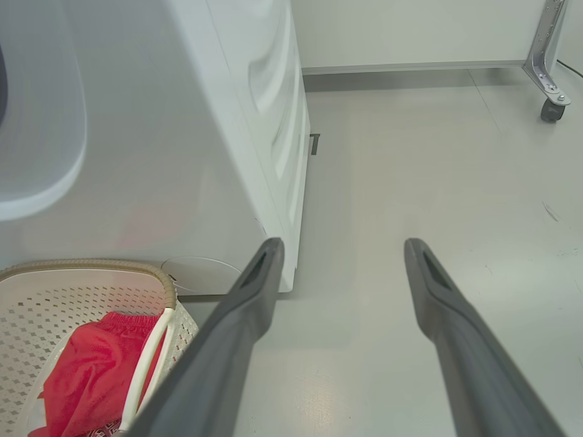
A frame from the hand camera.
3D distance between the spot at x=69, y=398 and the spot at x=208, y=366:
41 cm.
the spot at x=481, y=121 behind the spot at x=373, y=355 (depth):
32 cm.
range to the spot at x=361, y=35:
78 cm.
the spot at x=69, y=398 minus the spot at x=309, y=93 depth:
-63 cm.
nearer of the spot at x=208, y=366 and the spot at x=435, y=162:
The spot at x=208, y=366.
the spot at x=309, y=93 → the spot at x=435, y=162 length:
49 cm.
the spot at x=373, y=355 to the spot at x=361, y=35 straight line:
76 cm.
